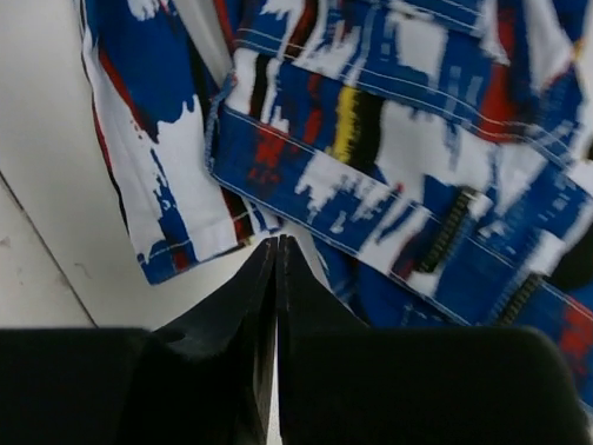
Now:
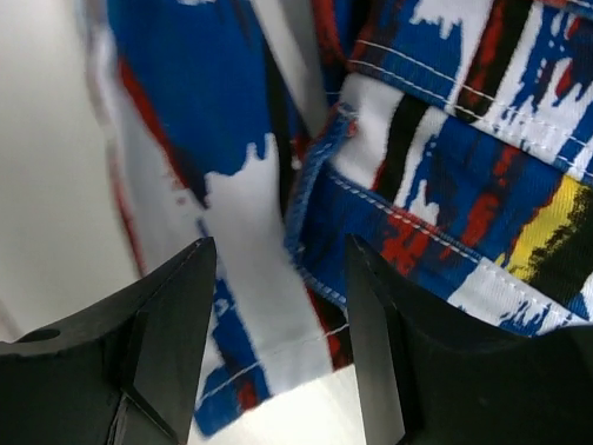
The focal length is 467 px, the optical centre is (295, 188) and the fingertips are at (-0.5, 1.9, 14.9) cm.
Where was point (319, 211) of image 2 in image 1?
[220, 133]
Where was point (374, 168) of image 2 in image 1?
[248, 101]
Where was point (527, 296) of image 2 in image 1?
[346, 171]
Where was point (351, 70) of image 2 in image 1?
[236, 46]
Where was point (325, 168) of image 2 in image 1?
[221, 106]
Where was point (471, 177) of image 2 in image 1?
[301, 97]
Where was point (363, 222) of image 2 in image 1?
[245, 135]
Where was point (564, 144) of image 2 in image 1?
[344, 67]
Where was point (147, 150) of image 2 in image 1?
[119, 106]
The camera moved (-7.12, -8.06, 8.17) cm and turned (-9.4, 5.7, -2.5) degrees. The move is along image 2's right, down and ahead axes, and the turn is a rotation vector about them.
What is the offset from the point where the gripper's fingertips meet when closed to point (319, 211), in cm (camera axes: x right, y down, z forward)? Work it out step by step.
Same point in image 1: (220, 133)
Lens distortion: small
With the camera's turn undone = (220, 133) rotated by (9.4, -5.7, 2.5) degrees = (172, 46)
Disparity in y = 46 - 211 = -165 px
Pixels from centre = 46 - 188 = -142 px
Depth = (focal length · move down - pixels from centre · move ahead) / disparity = (467 · (-8.06) - (-142) · 8.17) / (-165) = (-3764.02 - (-1160.14)) / (-165) = -2603.88 / (-165) = 15.8 cm
Right of the camera = (x - centre x) · depth / focal length = (319 - 295) · 15.8 / 467 = 0.8 cm
Down from the camera = (y - centre y) · depth / focal length = (211 - 188) · 15.8 / 467 = 0.8 cm
Offset = (right, down, depth) - fingertips = (0.8, 0.8, 15.8) - (-0.5, 1.9, 14.9) = (1.3, -1.1, 0.9) cm
Between the fingers? maybe
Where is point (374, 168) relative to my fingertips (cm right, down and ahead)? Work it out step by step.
Same point in image 1: (248, 101)
Lens distortion: small
With the camera's turn undone = (248, 101) rotated by (9.4, -5.7, 2.5) degrees = (203, 13)
Disparity in x = 203 - 374 = -171 px
Pixels from centre = 203 - 295 = -92 px
Depth = (focal length · move right - pixels from centre · move ahead) / disparity = (467 · (-7.12) - (-92) · 8.17) / (-171) = (-3325.04 - (-751.64)) / (-171) = -2573.4 / (-171) = 15.0 cm
Right of the camera = (x - centre x) · depth / focal length = (374 - 295) · 15.0 / 467 = 2.5 cm
Down from the camera = (y - centre y) · depth / focal length = (168 - 188) · 15.0 / 467 = -0.6 cm
Offset = (right, down, depth) - fingertips = (2.5, -0.6, 15.0) - (-0.5, 1.9, 14.9) = (3.0, -2.5, 0.1) cm
Between the fingers? no
